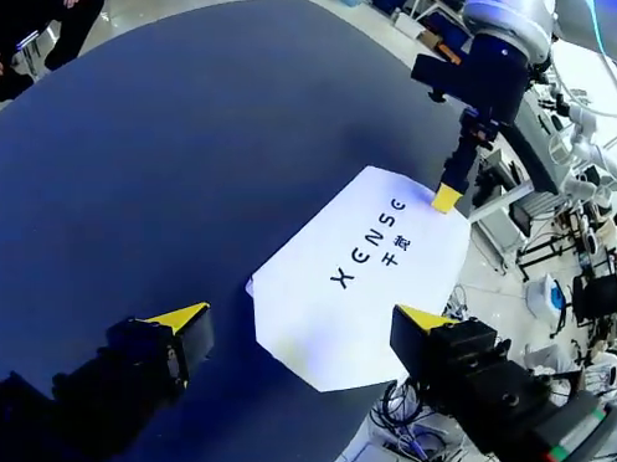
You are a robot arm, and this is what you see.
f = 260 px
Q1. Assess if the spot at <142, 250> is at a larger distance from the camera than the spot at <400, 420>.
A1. Nope

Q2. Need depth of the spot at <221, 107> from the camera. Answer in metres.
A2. 0.30

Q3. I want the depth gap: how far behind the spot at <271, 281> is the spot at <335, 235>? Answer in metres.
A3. 0.03

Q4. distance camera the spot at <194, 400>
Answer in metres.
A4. 0.19

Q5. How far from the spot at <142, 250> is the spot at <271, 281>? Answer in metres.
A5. 0.13

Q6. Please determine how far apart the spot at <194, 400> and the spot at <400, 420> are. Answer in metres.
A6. 1.06

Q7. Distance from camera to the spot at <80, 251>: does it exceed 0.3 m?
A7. Nope

